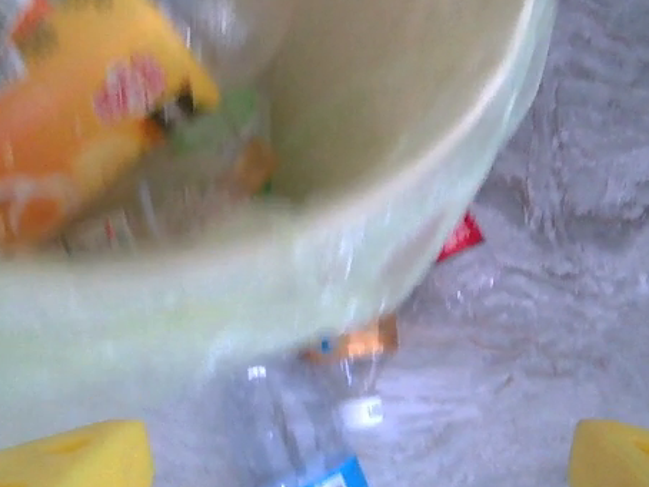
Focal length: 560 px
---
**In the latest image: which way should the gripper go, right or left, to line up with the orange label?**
left

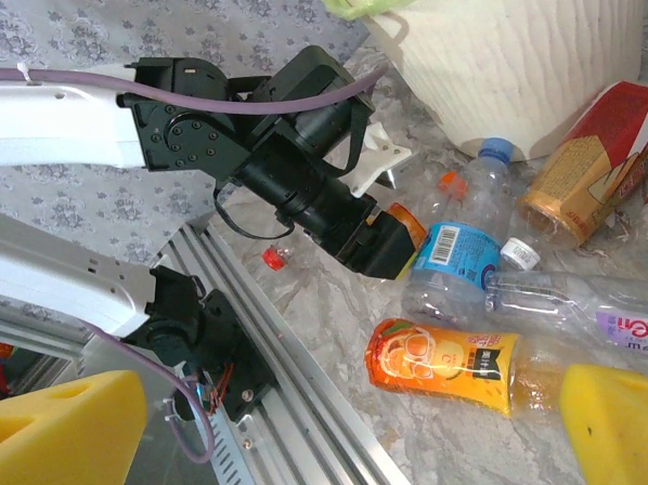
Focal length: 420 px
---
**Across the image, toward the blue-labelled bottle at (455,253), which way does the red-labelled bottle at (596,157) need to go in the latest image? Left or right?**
left

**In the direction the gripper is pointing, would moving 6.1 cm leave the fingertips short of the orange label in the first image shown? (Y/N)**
Y

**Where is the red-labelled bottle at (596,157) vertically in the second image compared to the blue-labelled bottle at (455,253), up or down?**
up

